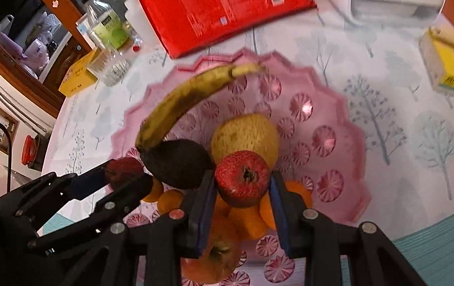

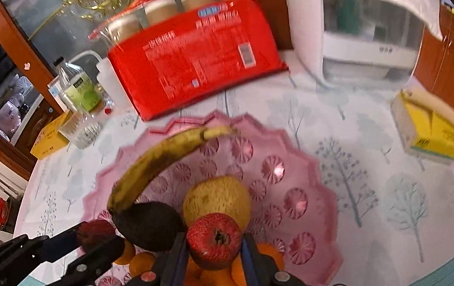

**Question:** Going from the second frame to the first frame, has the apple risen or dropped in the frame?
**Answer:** Risen

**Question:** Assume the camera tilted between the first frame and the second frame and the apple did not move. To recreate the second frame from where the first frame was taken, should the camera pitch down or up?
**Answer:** Up

